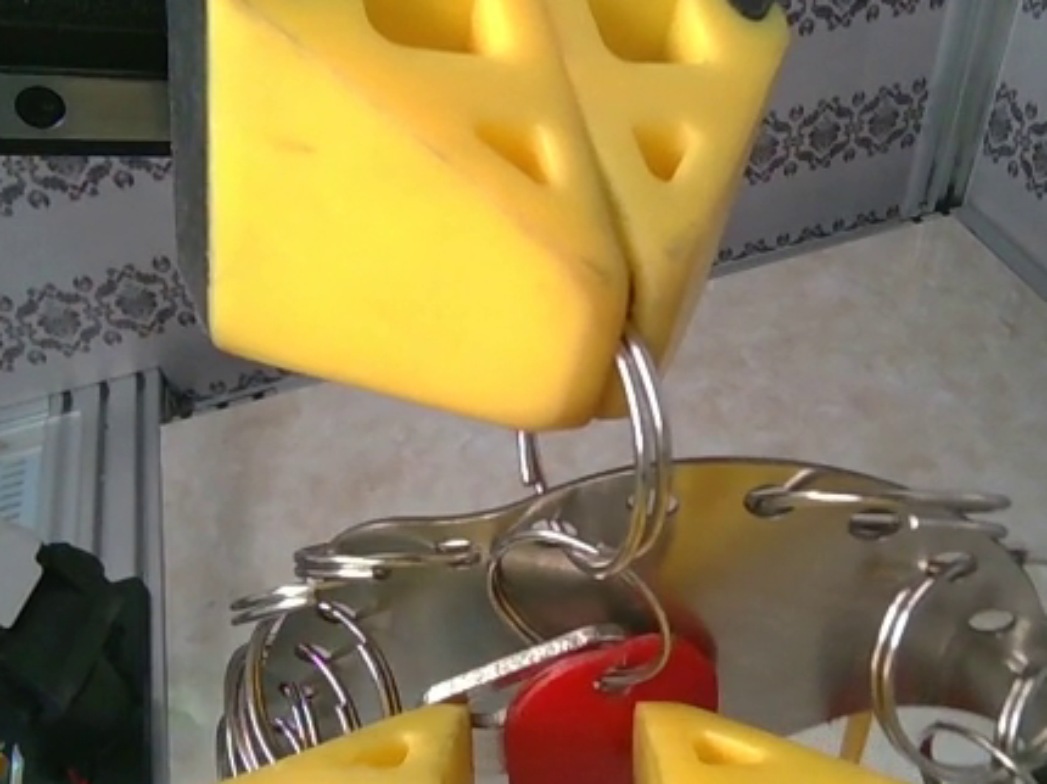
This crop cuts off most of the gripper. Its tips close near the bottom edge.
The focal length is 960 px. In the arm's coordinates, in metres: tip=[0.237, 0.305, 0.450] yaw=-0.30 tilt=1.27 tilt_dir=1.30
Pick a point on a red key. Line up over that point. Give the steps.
Red key: pixel (566, 724)
Where the gripper would land: below the picture
Gap right in the picture ≈ 0.000 m
Gap up in the picture ≈ 0.015 m
Picture right, in the arm's axes = (cos(yaw), sin(yaw)) = (cos(-0.30), sin(-0.30)) = (0.955, -0.296)
Picture up, in the arm's axes = (-sin(yaw), cos(yaw)) = (0.296, 0.955)
Move = gap right × picture right + gap up × picture up = 0.000 × (0.955, -0.296) + 0.015 × (0.296, 0.955) = (0.004, 0.014) m
Target = tip + move = (0.237, 0.305) + (0.004, 0.014) = (0.241, 0.319) m
Length of the move = √(0.004² + 0.014²) = 0.015 m
Lined up already (within 0.02 m)? 0.015 < 0.02, so yes
